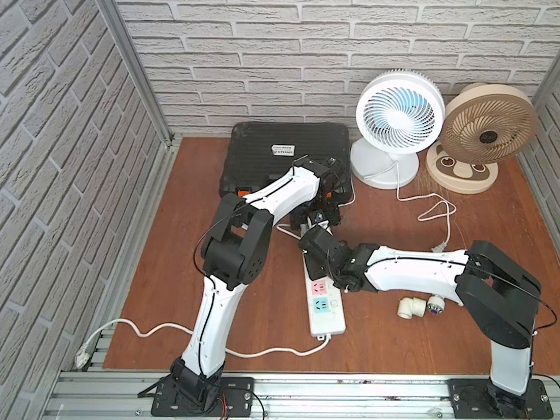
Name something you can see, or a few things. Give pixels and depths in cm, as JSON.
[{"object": "white fan cable with plug", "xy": [441, 246], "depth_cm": 93.7}, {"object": "beige bear desk fan", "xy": [485, 127], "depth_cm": 92.3}, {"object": "black plastic tool case", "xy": [254, 153], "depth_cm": 108.1}, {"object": "white desk fan", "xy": [397, 120], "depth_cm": 93.4}, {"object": "white cylindrical adapter", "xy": [408, 307], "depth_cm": 84.7}]
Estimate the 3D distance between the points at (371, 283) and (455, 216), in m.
0.502
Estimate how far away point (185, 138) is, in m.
1.231
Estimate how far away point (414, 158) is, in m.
1.156
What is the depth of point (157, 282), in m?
0.911
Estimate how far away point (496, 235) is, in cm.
100.3
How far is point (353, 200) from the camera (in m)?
1.070
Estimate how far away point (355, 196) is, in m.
1.075
